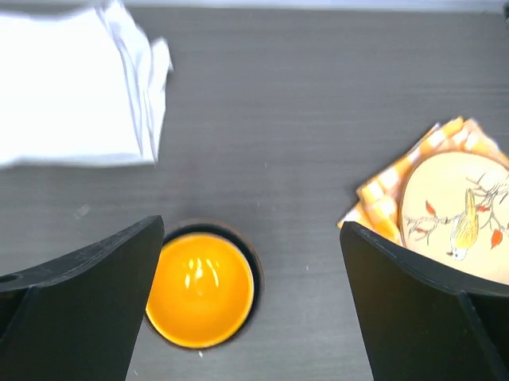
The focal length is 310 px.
**Which half of the photo, right or left, would you crop off to keep the part of the round bird-painted plate at <455, 200>?**
Left.

**If only the right half of the picture were blacked out, would the round bird-painted plate at <455, 200> be mostly blacked out too?**
Yes.

